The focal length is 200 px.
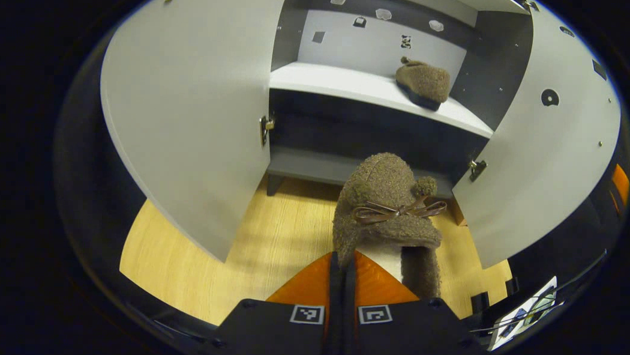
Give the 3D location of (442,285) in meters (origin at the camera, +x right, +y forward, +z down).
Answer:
(0.309, 0.337, 0.326)

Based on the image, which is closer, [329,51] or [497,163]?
[497,163]

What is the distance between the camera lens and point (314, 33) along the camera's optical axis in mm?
422

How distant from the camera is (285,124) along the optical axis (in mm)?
558

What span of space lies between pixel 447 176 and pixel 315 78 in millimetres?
456

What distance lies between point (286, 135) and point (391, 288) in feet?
1.613

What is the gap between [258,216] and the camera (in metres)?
0.464

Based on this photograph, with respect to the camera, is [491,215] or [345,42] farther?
[345,42]

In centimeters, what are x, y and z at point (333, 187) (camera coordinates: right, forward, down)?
(5.3, 55.9, 3.2)

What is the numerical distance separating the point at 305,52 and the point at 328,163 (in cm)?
40.5

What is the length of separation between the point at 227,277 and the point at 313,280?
359mm

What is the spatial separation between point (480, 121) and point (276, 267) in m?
0.624

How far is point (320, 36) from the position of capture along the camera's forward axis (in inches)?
16.86

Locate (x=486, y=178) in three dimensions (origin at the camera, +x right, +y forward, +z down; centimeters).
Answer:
(38.5, 30.8, 0.8)

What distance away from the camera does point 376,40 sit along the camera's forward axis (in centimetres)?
40.6

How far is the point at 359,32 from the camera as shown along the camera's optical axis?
395 millimetres

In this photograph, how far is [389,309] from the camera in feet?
0.182

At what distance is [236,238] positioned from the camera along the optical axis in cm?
41.1

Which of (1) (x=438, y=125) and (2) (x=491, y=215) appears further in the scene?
(1) (x=438, y=125)

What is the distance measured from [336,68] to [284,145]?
0.976 feet

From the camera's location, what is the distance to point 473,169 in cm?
35.5
